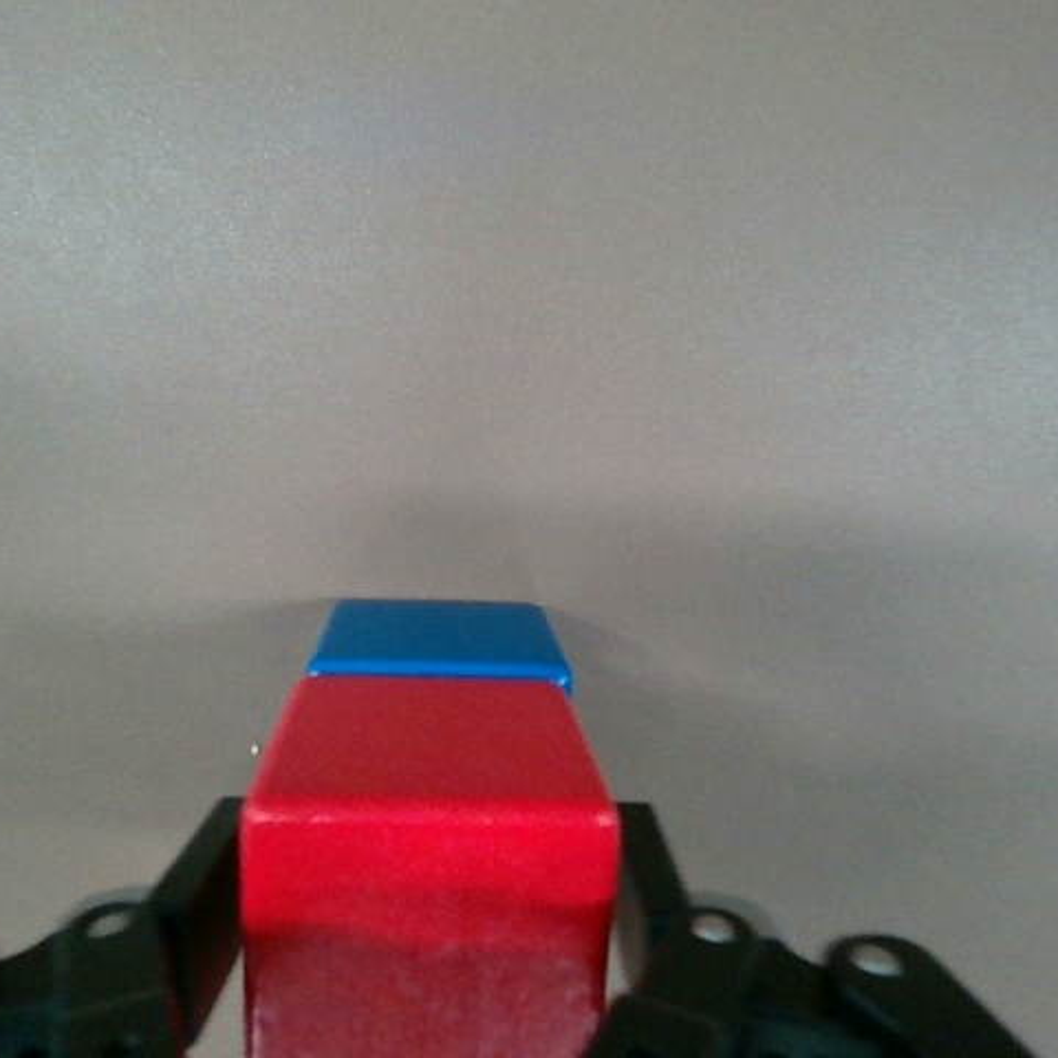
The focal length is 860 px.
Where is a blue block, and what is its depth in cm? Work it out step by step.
Pixel: (444, 638)
Opposite edges: (323, 632), (562, 650)
Size in the image = √((562 − 323)² + (650 − 632)²) = 240 px
Actual size ≈ 4.9 cm
Depth = focal length × actual size / size in the image = 860 × 4.9 / 240 = 17.6 cm
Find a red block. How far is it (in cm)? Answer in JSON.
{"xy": [428, 849], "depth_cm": 11.4}
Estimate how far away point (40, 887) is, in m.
0.21
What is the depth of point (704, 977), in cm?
10.1
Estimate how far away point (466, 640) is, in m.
0.17
